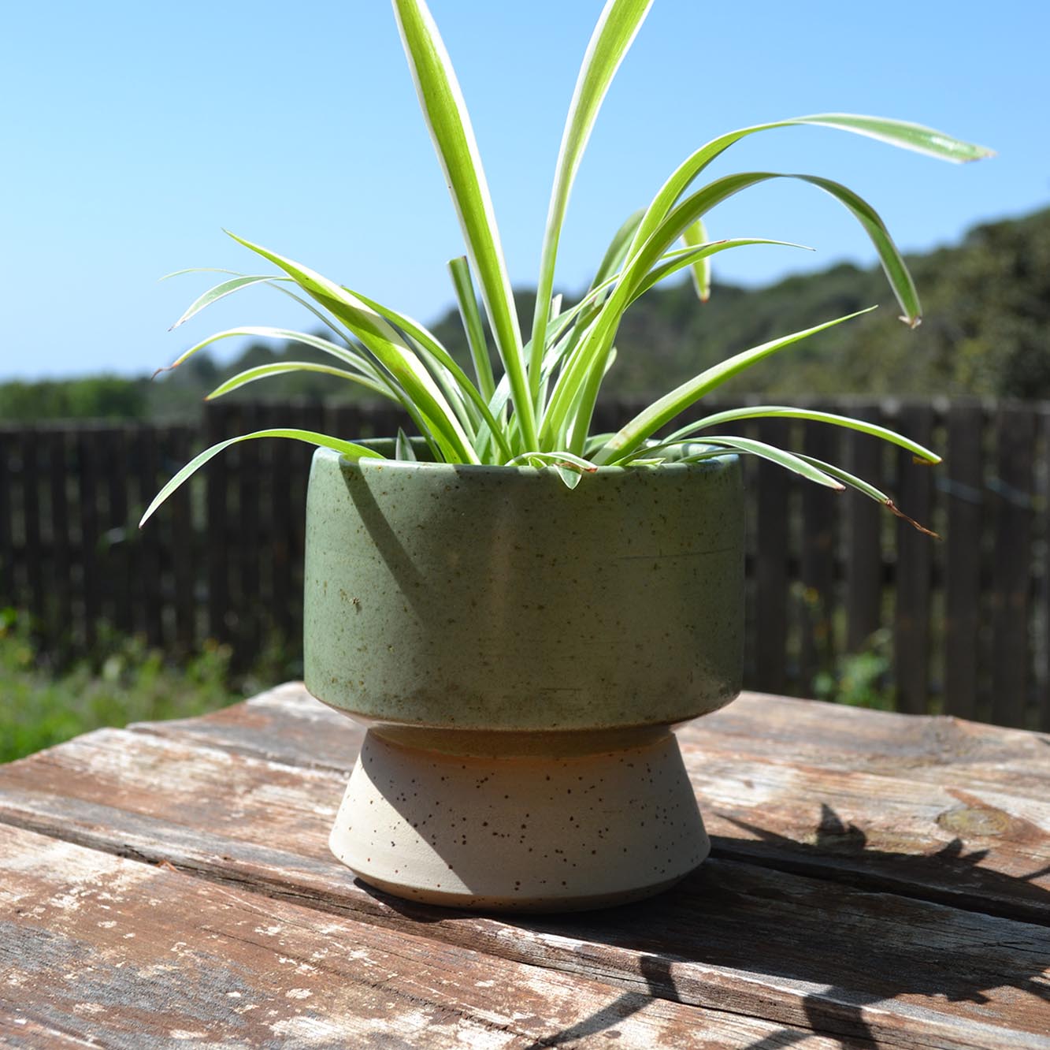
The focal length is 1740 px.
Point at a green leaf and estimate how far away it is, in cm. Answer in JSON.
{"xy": [823, 120], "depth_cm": 58.8}
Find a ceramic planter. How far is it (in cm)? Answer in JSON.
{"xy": [522, 671], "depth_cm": 59.4}
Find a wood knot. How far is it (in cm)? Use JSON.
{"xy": [974, 821], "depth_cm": 70.9}
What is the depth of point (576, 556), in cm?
59.3
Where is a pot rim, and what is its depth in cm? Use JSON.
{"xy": [519, 469], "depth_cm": 58.9}
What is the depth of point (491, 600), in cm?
59.4
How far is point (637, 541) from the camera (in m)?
0.600
